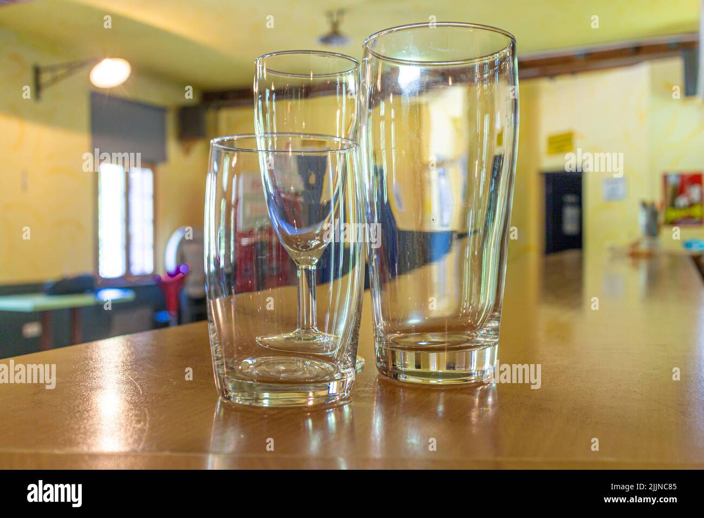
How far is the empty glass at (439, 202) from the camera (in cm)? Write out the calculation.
Edge pixels: (439, 22), (439, 384)
Actual span ≈ 18.8 cm
Apparent span = 384 − 22 = 362 px
Focal length ≈ 630 px
Depth = focal length × actual span / apparent span = 630 × 18.8 / 362 = 32.7 cm
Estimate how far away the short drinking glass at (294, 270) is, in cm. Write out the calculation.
Edge pixels: (284, 133), (284, 407)
Actual span ≈ 12.9 cm
Apparent span = 407 − 133 = 274 px
Depth = focal length × actual span / apparent span = 630 × 12.9 / 274 = 29.7 cm
